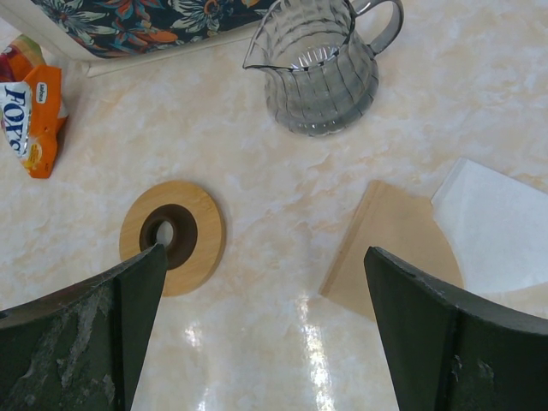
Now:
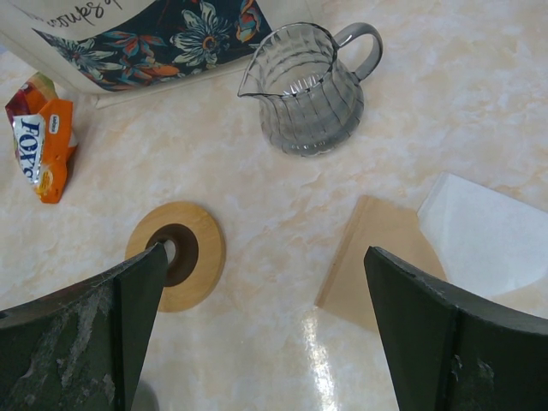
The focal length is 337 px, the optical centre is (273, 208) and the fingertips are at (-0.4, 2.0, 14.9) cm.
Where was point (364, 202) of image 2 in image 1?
[374, 188]
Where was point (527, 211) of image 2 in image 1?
out of view
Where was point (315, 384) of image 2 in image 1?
[318, 374]
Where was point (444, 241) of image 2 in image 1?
[459, 232]
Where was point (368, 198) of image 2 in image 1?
[379, 183]
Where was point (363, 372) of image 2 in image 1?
[367, 363]
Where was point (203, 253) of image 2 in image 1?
[202, 236]
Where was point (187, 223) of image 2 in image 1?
[185, 204]
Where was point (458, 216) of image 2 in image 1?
[475, 205]
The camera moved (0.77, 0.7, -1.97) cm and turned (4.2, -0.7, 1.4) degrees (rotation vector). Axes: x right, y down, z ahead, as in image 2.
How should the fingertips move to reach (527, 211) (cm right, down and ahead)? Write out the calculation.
Match in image 1: out of view, so can't triangulate
Depth by eye: about 27.4 cm
Right of the camera: about 20.9 cm
Down from the camera: about 0.3 cm
Offset = (right, down, depth) - fingertips = (20.9, 0.3, 27.4) - (-0.4, 2.0, 14.9) = (21.3, -1.7, 12.5) cm
Is that point where the fingertips would close? no
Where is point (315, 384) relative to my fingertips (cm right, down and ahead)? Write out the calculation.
Match in image 1: (318, 374)
Lens distortion: small
Corrected for the turn = (318, 374) rotated by (-4.2, 0.7, -1.4) degrees = (329, 405)
Disparity in y = 405 - 384 = 21 px
Pixels from centre = 405 - 208 = 197 px
Depth = (focal length * move down - pixels from centre * move ahead) / disparity = (337 * 0.7 - 197 * (-1.97)) / 21 = (235.9 - (-388.09)) / 21 = 623.99 / 21 = 29.7 cm
Right of the camera: about 3.7 cm
Down from the camera: about 15.7 cm
Offset = (right, down, depth) - fingertips = (3.7, 15.7, 29.7) - (-0.4, 2.0, 14.9) = (4.1, 13.7, 14.8) cm
Is that point where the fingertips would close? no
